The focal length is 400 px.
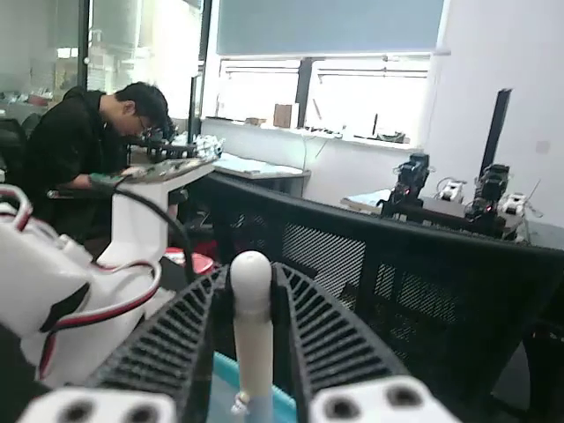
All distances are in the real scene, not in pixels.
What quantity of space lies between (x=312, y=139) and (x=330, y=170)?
0.26 m

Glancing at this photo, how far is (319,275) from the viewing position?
569mm

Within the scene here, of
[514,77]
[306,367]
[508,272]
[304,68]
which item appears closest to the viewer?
[306,367]

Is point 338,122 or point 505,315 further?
point 338,122

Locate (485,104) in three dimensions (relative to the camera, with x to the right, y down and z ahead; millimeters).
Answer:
(997, -549, 2035)

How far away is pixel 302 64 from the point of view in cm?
276.4

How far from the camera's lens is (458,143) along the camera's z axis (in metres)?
2.13

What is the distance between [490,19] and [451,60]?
246 millimetres

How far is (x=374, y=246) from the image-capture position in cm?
50.0

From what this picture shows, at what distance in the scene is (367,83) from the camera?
2.48 metres

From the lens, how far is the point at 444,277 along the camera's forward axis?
1.542 feet

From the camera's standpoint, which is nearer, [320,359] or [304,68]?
[320,359]

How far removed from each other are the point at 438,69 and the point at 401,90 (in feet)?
0.80

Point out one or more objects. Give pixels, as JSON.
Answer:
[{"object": "white pen", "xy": [251, 308]}]

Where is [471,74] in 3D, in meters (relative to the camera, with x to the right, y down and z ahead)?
(0.938, -0.711, 2.064)

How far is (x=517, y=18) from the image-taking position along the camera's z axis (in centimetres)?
190.3

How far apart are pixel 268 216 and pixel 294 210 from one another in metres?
0.05

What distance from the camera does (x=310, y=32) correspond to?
2.61 m
